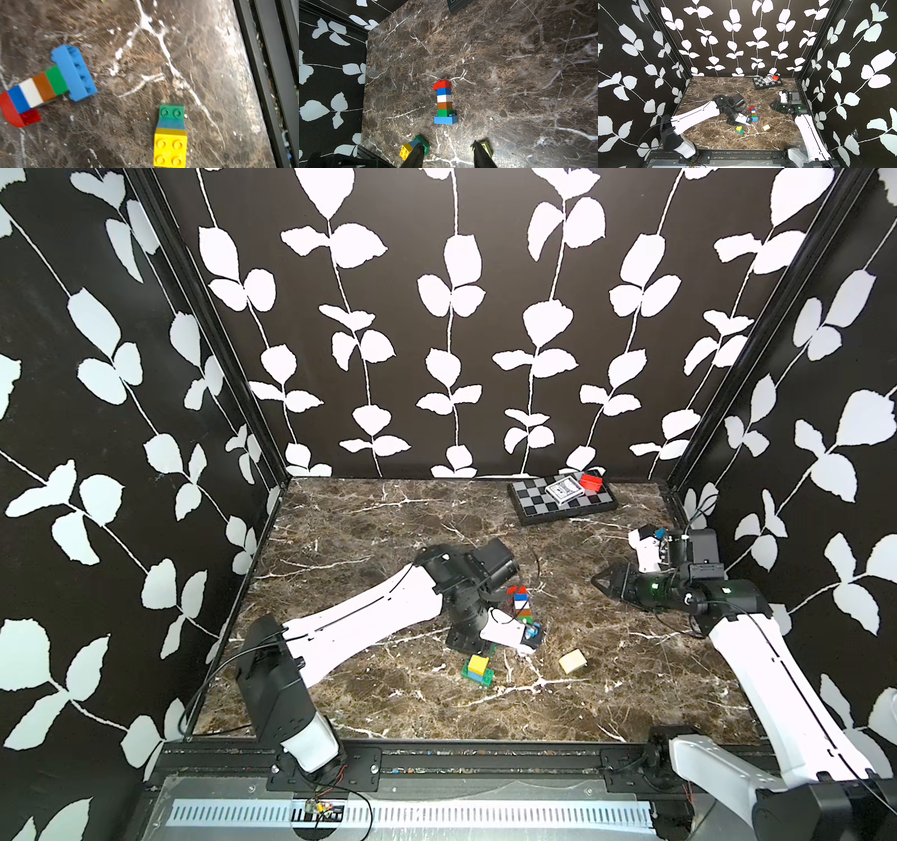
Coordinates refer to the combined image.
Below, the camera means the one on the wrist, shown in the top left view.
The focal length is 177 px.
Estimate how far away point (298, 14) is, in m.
0.22
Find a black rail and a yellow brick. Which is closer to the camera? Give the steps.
Black rail: at (277, 111), depth ≈ 24.2 cm
Yellow brick: at (170, 149), depth ≈ 17.6 cm
Compare the depths: 17.6 < 24.2
Closer: yellow brick
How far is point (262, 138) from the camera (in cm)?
24.5
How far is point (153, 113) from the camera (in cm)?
25.0
